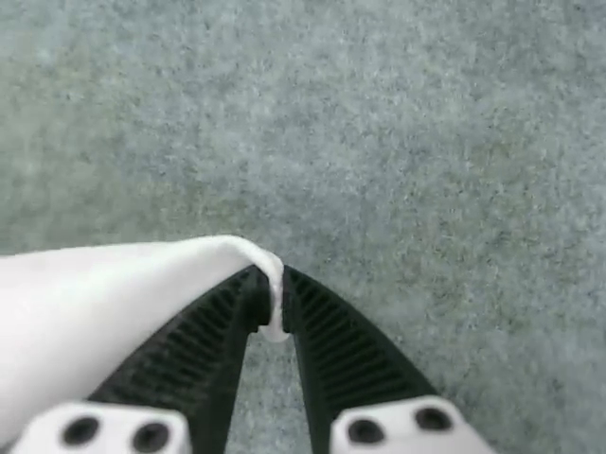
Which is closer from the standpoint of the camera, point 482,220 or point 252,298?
point 252,298

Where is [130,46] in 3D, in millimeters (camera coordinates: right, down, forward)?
(-59, -62, 152)

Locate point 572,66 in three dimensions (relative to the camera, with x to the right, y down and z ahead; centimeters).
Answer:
(10.7, -6.0, 16.7)

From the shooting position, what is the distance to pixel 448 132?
0.160 meters

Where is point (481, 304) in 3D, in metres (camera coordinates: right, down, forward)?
(0.066, 0.030, 0.156)

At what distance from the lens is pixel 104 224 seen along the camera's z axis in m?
0.146

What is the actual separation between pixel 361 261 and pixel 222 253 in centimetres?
4.9

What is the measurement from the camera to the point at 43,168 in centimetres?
14.6

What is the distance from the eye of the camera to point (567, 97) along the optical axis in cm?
16.6

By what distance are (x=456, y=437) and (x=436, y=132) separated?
11.4 centimetres

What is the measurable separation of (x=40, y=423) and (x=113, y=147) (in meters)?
0.099

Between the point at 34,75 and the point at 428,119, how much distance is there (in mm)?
140

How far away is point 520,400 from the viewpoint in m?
0.155

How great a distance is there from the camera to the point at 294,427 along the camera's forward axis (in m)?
0.147

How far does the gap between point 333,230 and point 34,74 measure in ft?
0.383

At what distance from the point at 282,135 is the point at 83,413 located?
10.7 cm

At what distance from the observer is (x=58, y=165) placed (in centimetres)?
14.6

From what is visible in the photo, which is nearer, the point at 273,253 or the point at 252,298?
the point at 252,298

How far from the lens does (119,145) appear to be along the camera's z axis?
0.149 metres

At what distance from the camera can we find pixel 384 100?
15.9 centimetres
